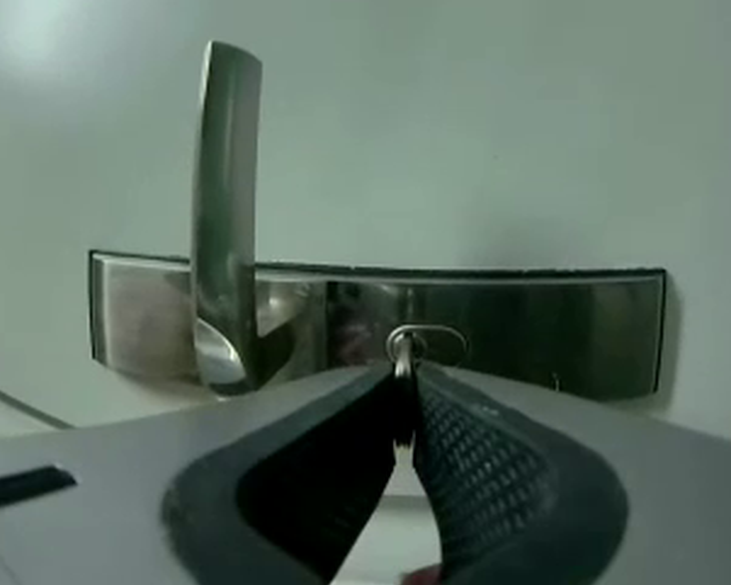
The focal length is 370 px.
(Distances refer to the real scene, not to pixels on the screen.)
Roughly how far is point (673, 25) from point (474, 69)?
13.2cm

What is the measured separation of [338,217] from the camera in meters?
0.179

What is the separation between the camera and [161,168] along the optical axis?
19.0 centimetres

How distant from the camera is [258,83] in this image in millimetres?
124

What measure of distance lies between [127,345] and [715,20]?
0.409m

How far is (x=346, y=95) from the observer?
16.7cm

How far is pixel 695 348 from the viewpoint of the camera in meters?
0.167

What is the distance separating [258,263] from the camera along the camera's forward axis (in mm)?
191

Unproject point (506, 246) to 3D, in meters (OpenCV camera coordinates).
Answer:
(0.068, -0.020, 0.170)

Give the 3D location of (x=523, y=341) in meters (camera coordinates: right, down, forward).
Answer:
(0.074, 0.026, 0.169)

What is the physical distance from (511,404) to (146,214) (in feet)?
0.677

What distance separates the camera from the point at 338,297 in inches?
6.91

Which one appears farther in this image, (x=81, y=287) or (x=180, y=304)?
(x=81, y=287)

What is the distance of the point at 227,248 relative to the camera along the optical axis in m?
0.125

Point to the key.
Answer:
[404, 350]

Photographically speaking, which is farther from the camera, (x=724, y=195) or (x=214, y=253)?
(x=724, y=195)

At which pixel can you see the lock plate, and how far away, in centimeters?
[559, 328], 16.6 centimeters

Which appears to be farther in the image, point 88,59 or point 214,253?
point 88,59

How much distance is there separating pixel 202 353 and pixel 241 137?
0.256ft
